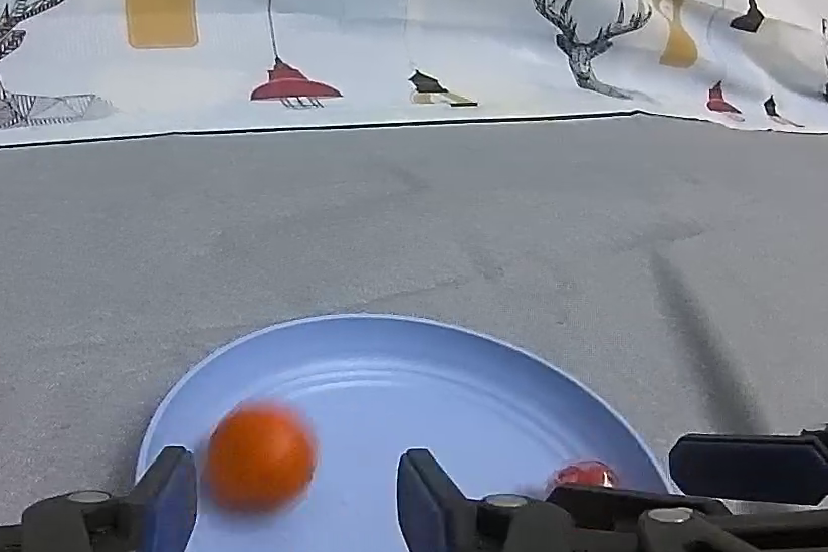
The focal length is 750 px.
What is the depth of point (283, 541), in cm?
25.4
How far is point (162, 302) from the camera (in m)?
0.366
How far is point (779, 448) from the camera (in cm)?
17.0
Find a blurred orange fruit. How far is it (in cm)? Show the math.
Location: (260, 455)
Edge pixels: (251, 514), (272, 403)
Size in pixels = √((272 − 251)² + (514 − 403)²) = 113 px
True size ≈ 4.1 cm
Depth = focal length × true size ÷ size in pixels = 750 × 4.1 ÷ 113 = 27.2 cm
